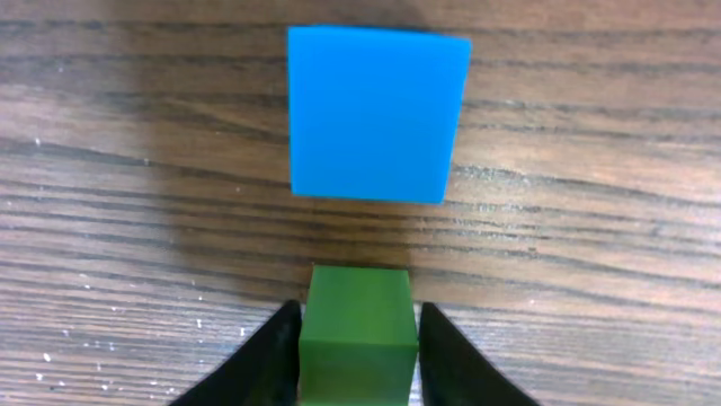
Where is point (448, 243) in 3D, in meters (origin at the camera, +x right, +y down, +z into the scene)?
(0.024, 0.010, 0.100)

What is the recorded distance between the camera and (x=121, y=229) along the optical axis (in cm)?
9.9

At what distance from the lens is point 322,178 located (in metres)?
0.065

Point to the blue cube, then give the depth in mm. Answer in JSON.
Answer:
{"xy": [377, 113], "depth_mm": 60}

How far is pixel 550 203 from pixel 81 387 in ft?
0.526

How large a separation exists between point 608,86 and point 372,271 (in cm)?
7.2

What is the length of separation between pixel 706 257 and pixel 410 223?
0.277 feet

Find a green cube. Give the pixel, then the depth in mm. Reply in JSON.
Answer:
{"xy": [359, 310], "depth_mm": 87}

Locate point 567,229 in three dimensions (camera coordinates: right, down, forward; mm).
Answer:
(56, 6, 99)

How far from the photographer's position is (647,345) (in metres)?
0.116

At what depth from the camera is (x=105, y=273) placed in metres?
0.105

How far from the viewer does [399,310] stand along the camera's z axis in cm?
8.8

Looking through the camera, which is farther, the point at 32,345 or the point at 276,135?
the point at 32,345

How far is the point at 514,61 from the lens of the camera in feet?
0.267

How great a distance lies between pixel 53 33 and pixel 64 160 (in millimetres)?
30

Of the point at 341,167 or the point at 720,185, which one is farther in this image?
the point at 720,185

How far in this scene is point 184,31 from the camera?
0.078 metres

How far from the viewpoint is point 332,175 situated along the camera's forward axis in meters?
0.065
